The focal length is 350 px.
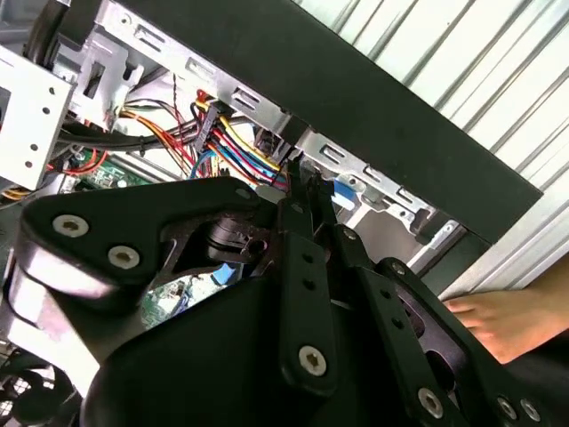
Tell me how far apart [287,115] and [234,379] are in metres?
0.12

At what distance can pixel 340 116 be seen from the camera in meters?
0.16

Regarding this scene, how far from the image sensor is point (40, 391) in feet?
1.14

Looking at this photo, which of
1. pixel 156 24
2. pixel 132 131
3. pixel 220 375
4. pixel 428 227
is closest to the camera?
pixel 220 375

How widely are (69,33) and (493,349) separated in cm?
49.1

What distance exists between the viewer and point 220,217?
102 mm

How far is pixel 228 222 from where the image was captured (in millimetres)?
106

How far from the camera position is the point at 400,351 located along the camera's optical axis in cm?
7.5

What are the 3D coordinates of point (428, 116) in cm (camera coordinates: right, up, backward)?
(6.5, 4.3, -15.8)

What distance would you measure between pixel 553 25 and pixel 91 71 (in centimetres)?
38.1

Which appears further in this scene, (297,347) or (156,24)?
(156,24)

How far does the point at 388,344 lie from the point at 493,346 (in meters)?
0.42

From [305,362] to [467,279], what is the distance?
43.9 centimetres

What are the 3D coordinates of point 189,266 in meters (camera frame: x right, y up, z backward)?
(-0.027, -0.016, -0.103)

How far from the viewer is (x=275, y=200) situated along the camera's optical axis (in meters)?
0.13

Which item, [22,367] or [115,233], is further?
[22,367]

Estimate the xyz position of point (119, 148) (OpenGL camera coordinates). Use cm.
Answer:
(-12.4, 4.8, -26.5)

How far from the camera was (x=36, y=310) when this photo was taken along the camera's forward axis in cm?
7.1

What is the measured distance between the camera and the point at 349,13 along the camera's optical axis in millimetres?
292

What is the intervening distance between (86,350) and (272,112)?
0.402 feet

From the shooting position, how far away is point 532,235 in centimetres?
40.6

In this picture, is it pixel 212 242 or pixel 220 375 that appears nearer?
pixel 220 375

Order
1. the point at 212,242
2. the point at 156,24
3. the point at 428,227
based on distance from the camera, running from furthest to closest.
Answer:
the point at 428,227 > the point at 156,24 > the point at 212,242
